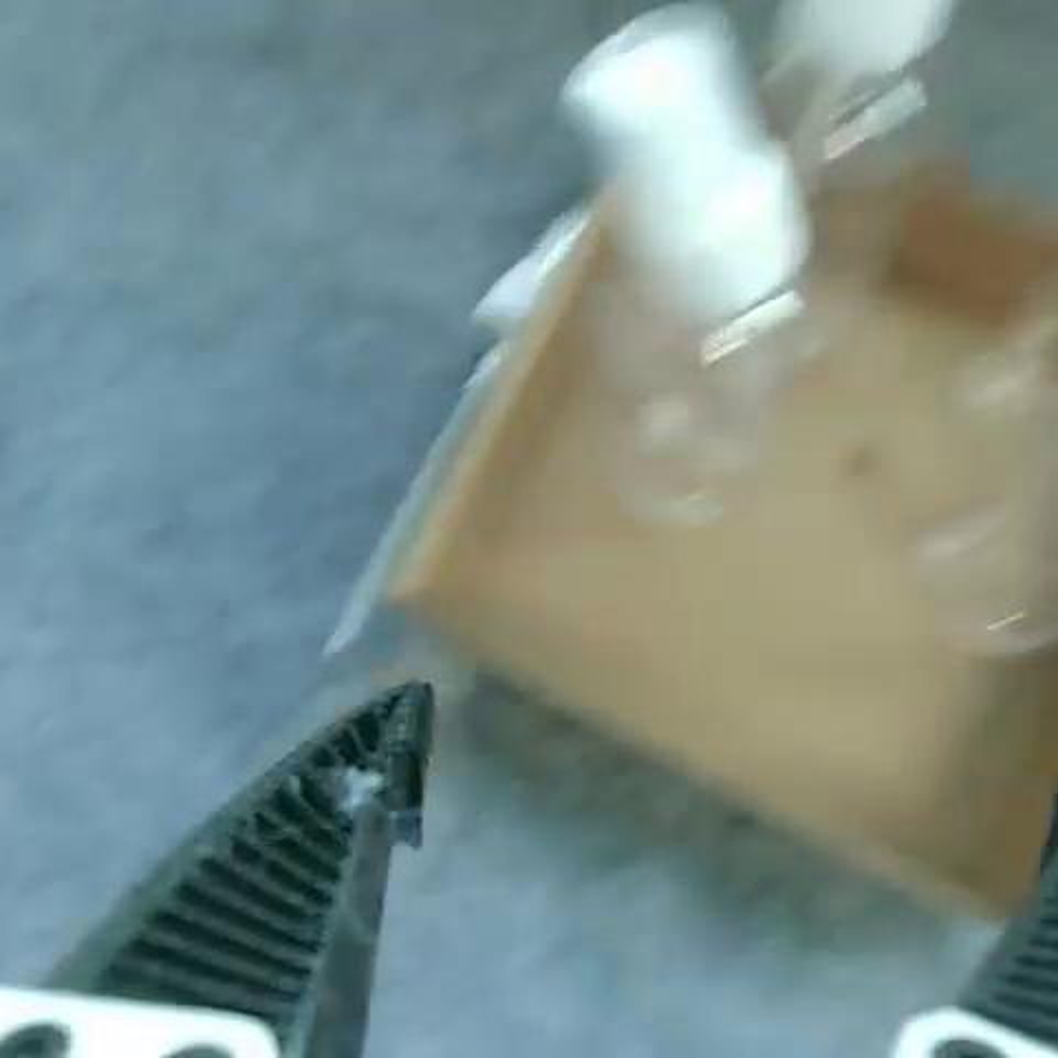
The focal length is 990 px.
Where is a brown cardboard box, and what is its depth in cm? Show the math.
Location: (763, 649)
Endpoints: (712, 786), (1016, 211)
Span in pixels = sqrt((1016 - 712)**2 + (786 - 211)**2) = 650 px
Physical span ~ 15.3 cm
Distance from the camera = focal length * physical span / span in pixels = 990 * 15.3 / 650 = 23.3 cm
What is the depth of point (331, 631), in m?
0.26
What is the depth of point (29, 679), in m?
0.26
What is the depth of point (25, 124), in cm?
31.0
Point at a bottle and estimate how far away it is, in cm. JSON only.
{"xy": [699, 298], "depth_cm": 15.5}
